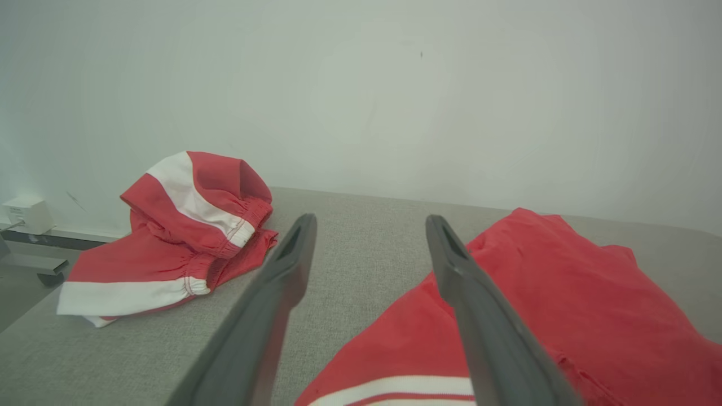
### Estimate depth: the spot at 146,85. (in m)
Close to 0.57 m.

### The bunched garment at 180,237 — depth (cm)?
It's roughly 24 cm from the lens.

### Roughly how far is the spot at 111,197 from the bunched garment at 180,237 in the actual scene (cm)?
~67 cm

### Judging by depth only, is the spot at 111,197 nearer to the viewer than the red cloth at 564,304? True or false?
false

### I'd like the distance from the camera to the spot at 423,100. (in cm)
The camera is 58 cm from the spot at 423,100.

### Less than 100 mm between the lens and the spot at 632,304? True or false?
false

